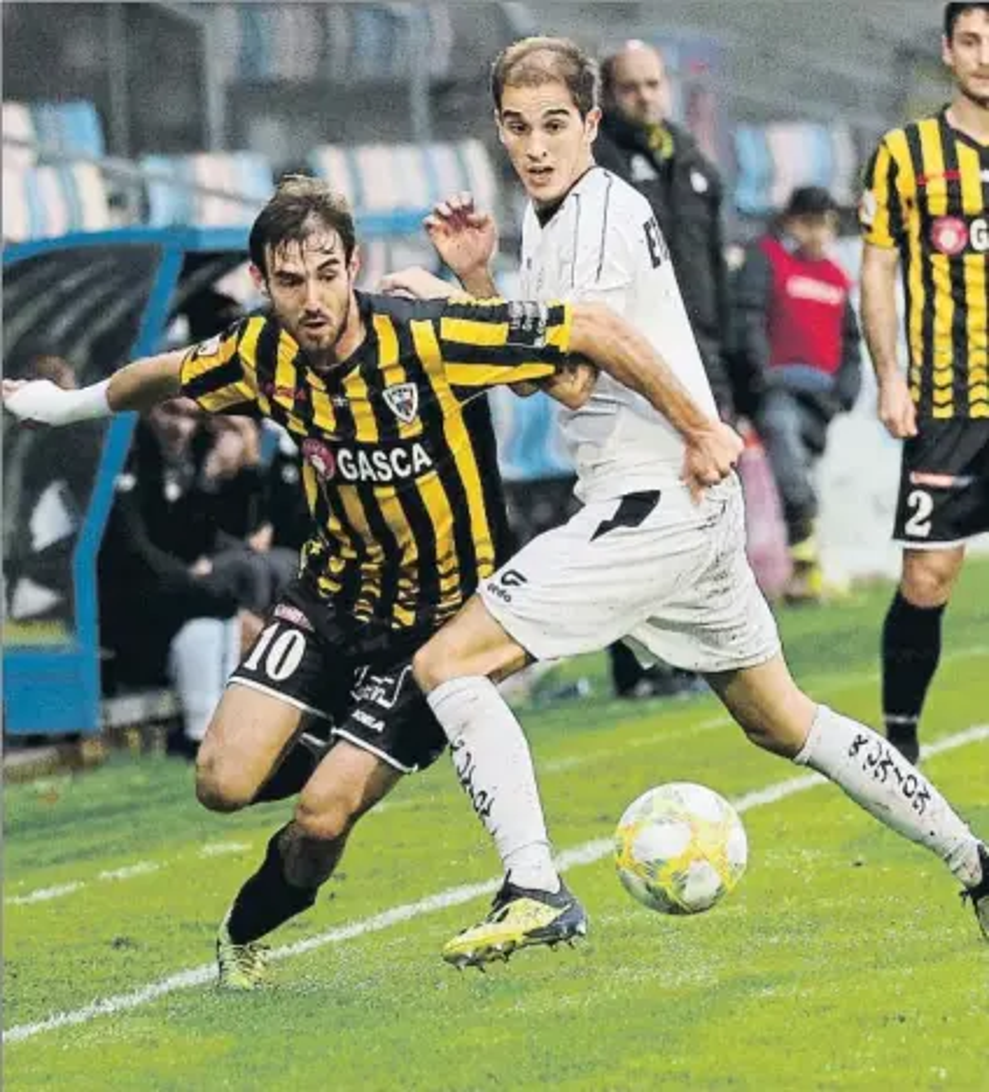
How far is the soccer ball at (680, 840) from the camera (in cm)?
1299.2
